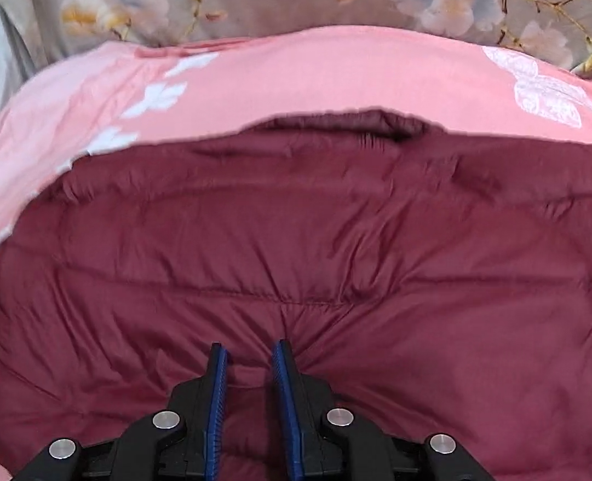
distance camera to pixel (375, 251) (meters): 0.13
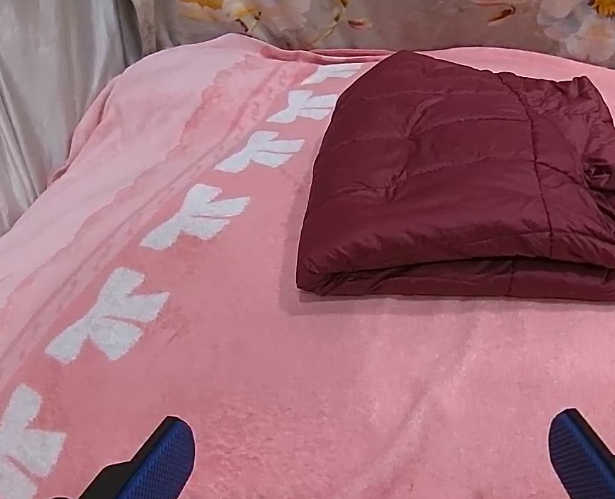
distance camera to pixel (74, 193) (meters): 0.57
